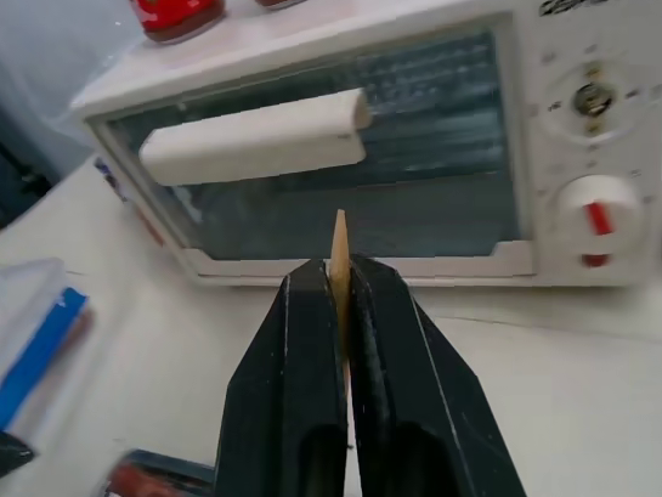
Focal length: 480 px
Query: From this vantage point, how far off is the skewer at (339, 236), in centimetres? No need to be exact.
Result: roughly 9cm
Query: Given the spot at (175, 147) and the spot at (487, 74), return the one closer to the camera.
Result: the spot at (487, 74)
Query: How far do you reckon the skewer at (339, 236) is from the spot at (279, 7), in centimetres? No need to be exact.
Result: roughly 24cm
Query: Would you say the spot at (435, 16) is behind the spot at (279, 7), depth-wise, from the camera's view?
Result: no
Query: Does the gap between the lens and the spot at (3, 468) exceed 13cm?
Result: yes
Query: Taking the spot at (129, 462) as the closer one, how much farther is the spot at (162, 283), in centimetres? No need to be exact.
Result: roughly 15cm
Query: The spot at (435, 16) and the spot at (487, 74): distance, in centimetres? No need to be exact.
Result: roughly 3cm
